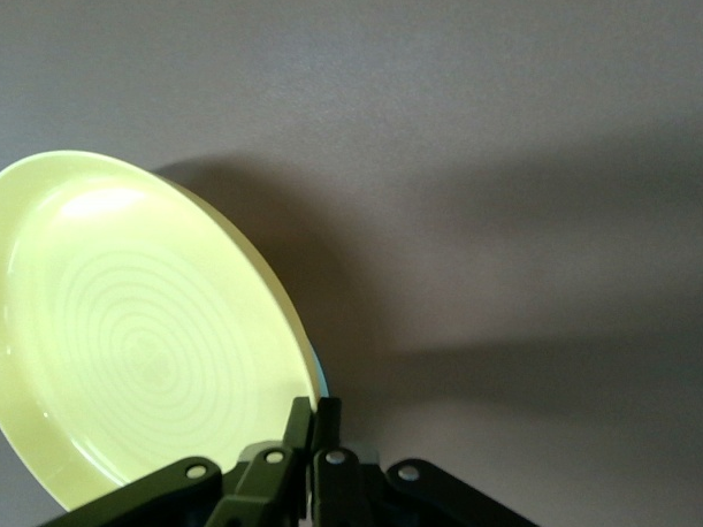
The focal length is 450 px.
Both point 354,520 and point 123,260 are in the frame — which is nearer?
point 354,520

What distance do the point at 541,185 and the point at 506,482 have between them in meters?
0.132

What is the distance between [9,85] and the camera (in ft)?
0.749

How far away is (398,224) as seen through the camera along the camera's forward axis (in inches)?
7.31

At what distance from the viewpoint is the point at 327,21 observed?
0.174 meters

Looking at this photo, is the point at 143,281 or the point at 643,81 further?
the point at 143,281

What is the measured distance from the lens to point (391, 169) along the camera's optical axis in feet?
0.594

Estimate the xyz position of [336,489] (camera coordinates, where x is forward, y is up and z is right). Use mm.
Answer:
(102, -52, -3)

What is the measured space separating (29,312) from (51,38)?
137 millimetres

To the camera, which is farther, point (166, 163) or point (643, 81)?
point (166, 163)

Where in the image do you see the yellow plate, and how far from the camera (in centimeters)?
(140,333), 20.6 centimeters

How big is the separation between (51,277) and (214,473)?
16.1 cm

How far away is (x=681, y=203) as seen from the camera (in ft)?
0.506

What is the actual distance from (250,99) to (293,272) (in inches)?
3.07

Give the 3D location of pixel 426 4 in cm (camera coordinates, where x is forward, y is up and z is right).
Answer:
(16.2, 9.5, 2.7)

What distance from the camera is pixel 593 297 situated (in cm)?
17.0

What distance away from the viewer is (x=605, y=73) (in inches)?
5.97

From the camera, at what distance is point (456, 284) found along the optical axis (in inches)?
7.27
